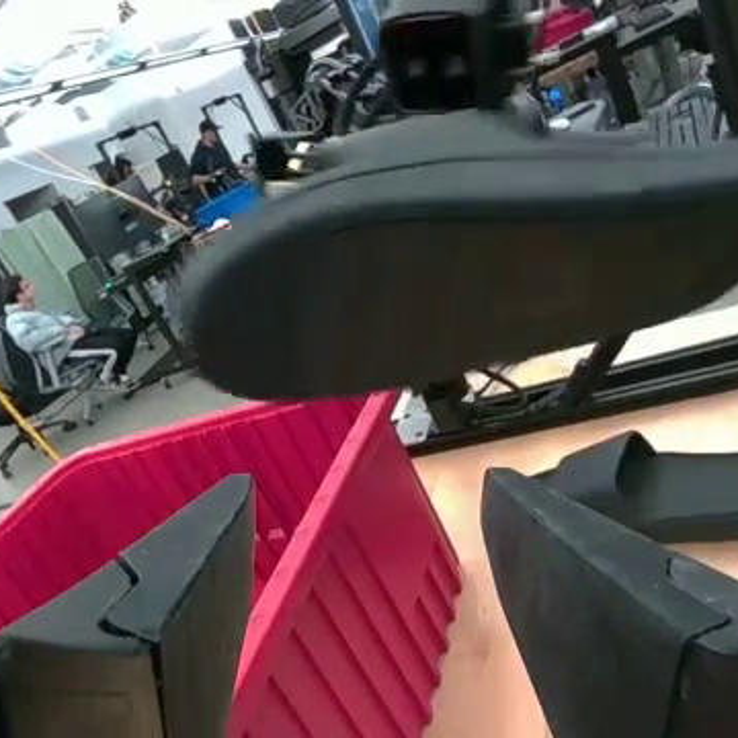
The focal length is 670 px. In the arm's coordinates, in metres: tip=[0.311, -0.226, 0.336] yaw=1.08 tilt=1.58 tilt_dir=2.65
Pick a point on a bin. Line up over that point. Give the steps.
Bin: pixel (359, 577)
Where the gripper would land: below the picture
Gap right in the picture: about -0.062 m
Gap up in the picture: about 0.269 m
Picture right, in the arm's axes = (cos(yaw), sin(yaw)) = (cos(1.08), sin(1.08)) = (0.471, 0.882)
Picture up, in the arm's axes = (-sin(yaw), cos(yaw)) = (-0.882, 0.471)
Move = gap right * picture right + gap up * picture up = -0.062 * (0.471, 0.882) + 0.269 * (-0.882, 0.471) = (-0.266, 0.072) m
Goal = tip + move = (0.311, -0.226) + (-0.266, 0.072) = (0.045, -0.154) m
Distance to move = sqrt((-0.266)^2 + 0.072^2) = 0.276 m
Lined up before the move (within 0.02 m)? 0.276 >= 0.02, so no
